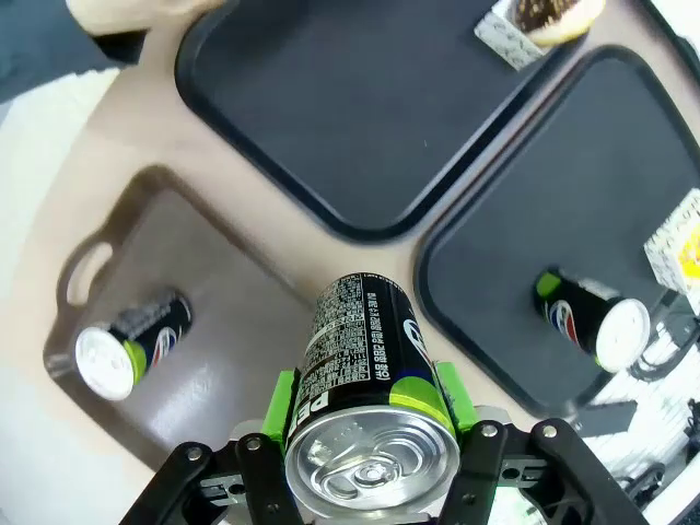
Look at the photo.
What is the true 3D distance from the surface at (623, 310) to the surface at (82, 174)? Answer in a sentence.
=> The surface at (623, 310) and the surface at (82, 174) are 47.6 centimeters apart.
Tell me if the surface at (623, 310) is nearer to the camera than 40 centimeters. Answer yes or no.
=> yes
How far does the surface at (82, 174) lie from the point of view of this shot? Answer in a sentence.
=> Looking through the camera, the surface at (82, 174) is about 31.9 centimeters away.
